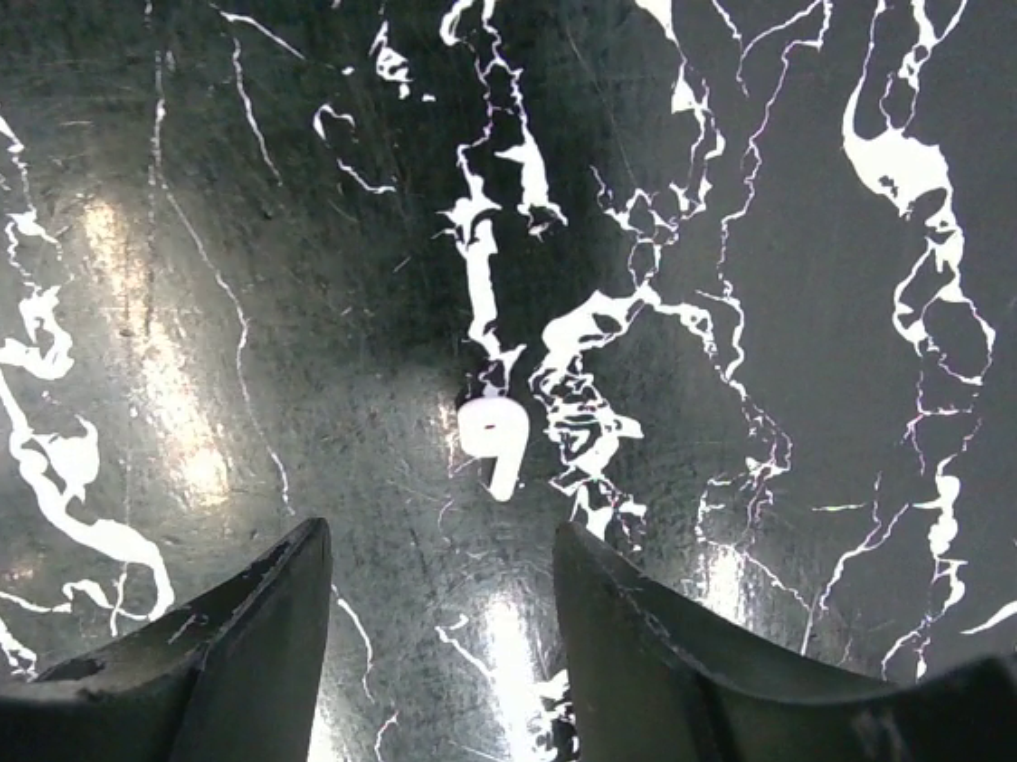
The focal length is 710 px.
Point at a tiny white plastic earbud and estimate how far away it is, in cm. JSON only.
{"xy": [493, 424], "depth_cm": 18.4}
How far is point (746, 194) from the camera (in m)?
0.165
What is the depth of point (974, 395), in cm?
19.3
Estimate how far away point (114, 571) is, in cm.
20.3
